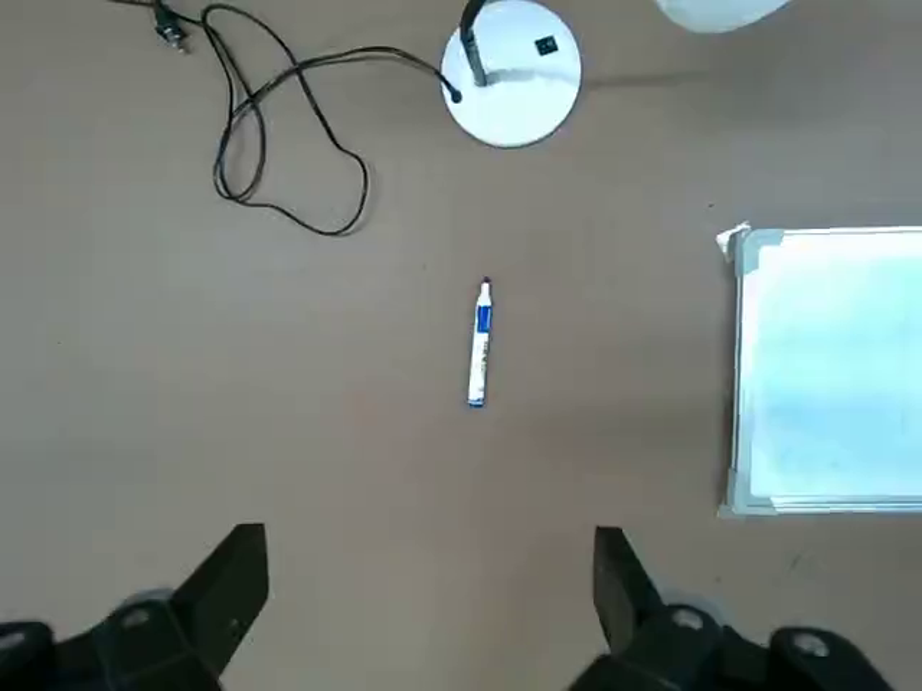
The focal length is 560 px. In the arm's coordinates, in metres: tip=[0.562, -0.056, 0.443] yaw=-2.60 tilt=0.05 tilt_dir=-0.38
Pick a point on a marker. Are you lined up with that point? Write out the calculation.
Marker: pixel (484, 303)
Spot straight below the gripper: (475, 366)
Gap right in the picture ≈ 0.010 m
Gap up in the picture ≈ 0.067 m
Picture right, in the arm's axes = (cos(yaw), sin(yaw)) = (cos(-2.60), sin(-2.60)) = (-0.857, -0.516)
Picture up, in the arm's axes = (-sin(yaw), cos(yaw)) = (0.516, -0.857)
Move = gap right × picture right + gap up × picture up = 0.010 × (-0.857, -0.516) + 0.067 × (0.516, -0.857) = (0.026, -0.063) m
Goal = tip + move = (0.562, -0.056) + (0.026, -0.063) = (0.588, -0.119) m
Length of the move = √(0.026² + (-0.063)²) = 0.068 m
Lined up (within 0.02 m)? 0.068 ≥ 0.02, so no
